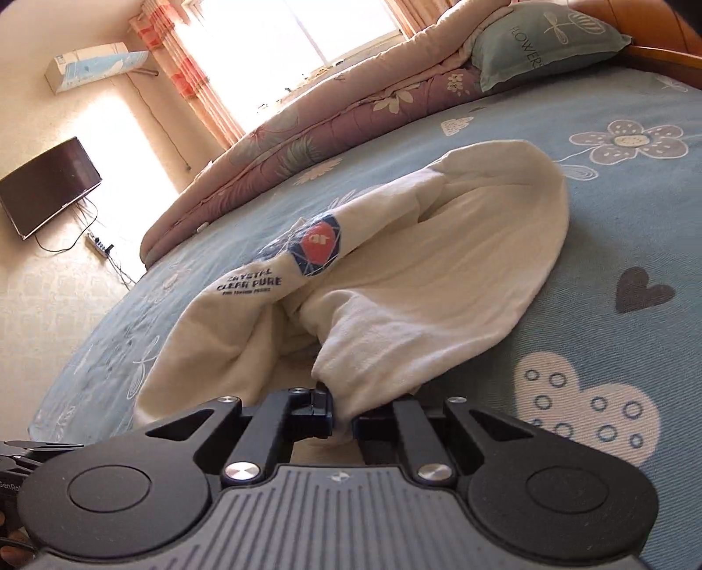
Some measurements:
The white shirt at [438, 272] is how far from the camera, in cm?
About 17.6 centimetres.
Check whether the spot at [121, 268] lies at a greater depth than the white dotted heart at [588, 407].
Yes.
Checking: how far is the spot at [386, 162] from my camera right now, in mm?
About 547 millimetres.
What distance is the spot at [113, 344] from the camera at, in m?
About 0.673 metres.
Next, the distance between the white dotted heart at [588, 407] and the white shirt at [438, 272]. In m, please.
About 0.108 metres.
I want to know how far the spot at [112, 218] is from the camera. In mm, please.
About 1796 millimetres.
